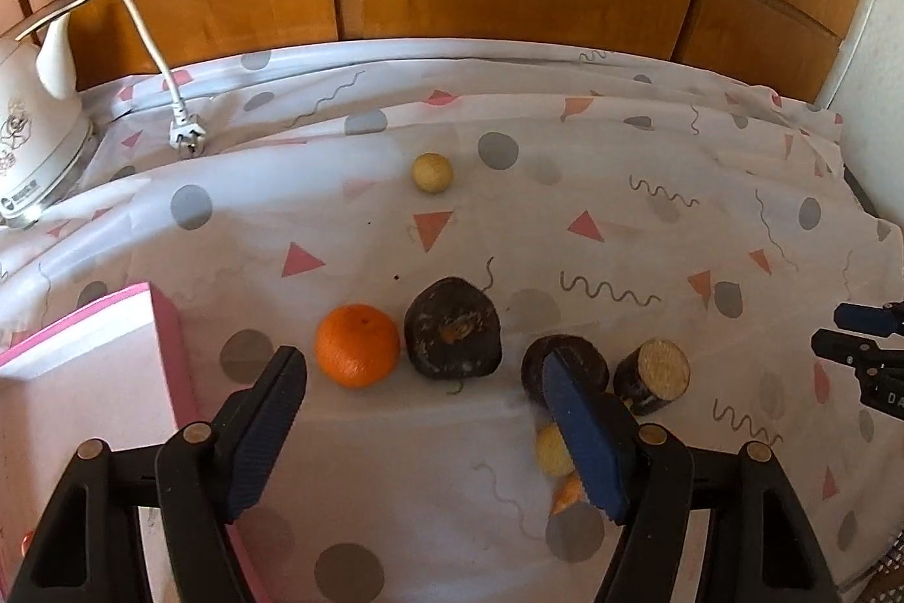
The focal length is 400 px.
| grip width for the orange at (356, 341) (cm) | 3.8 |
| the pale yellow round fruit at (432, 171) grip opening (cm) | 2.7 |
| farther target (the dark round fruit at (450, 324), the pale yellow round fruit at (432, 171)) | pale yellow round fruit |
